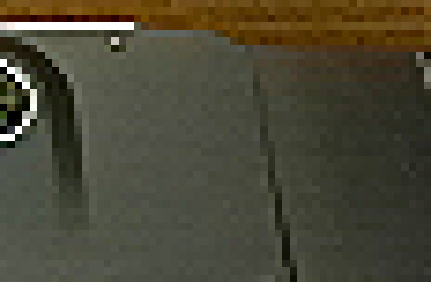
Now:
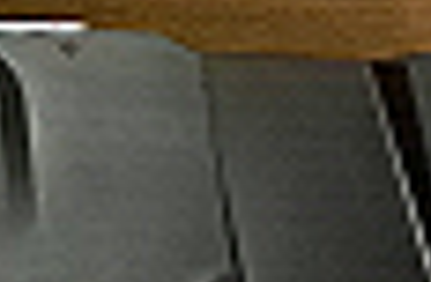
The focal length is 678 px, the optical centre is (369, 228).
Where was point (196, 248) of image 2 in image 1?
[248, 251]
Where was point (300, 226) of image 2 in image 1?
[354, 224]
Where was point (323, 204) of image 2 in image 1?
[376, 200]
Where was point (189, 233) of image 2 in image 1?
[241, 235]
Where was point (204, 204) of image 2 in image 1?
[255, 204]
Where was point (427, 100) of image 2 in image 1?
out of view
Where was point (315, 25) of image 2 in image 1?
[365, 14]
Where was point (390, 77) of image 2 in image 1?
out of view
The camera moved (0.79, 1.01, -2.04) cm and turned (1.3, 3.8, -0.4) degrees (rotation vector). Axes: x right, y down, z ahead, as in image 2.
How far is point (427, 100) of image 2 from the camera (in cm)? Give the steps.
Match in image 1: out of view, so can't triangulate
Depth by eye ~ 61.4 cm
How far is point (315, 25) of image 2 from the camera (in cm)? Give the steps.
Match in image 1: (365, 14)
Lens distortion: small
Corrected for the turn = (365, 14) rotated by (-1.3, -3.8, 0.4) degrees = (322, 30)
Shift in x = 322 - 315 = 7 px, too small to triangulate
Depth by eye ~ 78.4 cm
